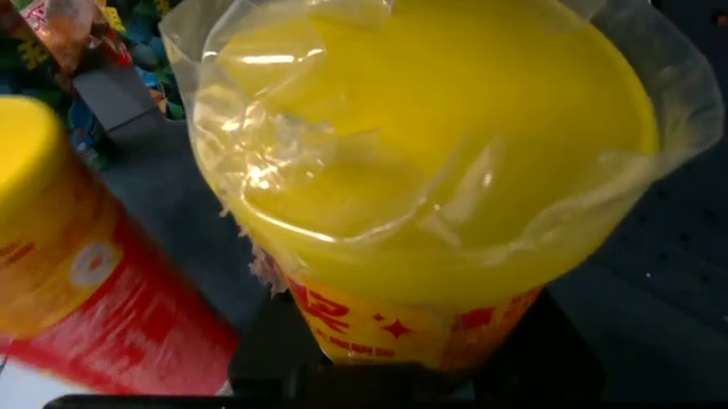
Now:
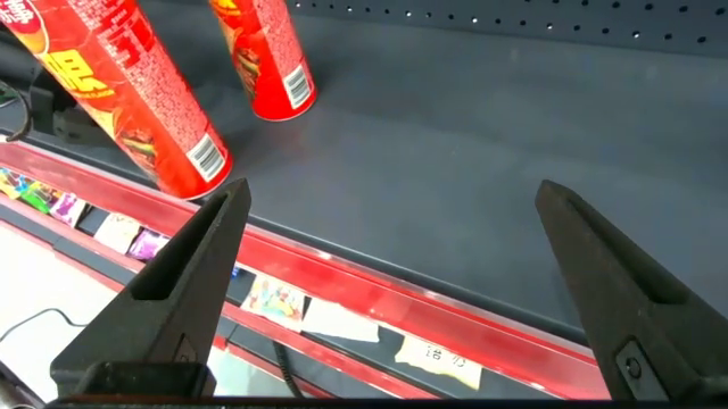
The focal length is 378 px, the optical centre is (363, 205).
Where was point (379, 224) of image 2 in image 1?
out of view
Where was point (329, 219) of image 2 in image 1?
out of view
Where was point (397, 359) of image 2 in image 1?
out of view
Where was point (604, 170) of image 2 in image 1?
out of view
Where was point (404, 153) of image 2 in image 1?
out of view
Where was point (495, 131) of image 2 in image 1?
out of view
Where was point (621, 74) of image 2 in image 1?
out of view
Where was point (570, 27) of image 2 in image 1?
out of view
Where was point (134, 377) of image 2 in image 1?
on the gripper
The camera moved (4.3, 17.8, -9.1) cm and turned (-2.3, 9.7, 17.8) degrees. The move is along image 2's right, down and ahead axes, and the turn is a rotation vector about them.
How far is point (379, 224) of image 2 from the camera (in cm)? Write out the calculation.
Match in image 1: out of view, so can't triangulate
Depth ~ 26.6 cm
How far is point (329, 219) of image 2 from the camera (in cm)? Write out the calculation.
Match in image 1: out of view, so can't triangulate
Depth ~ 27.5 cm
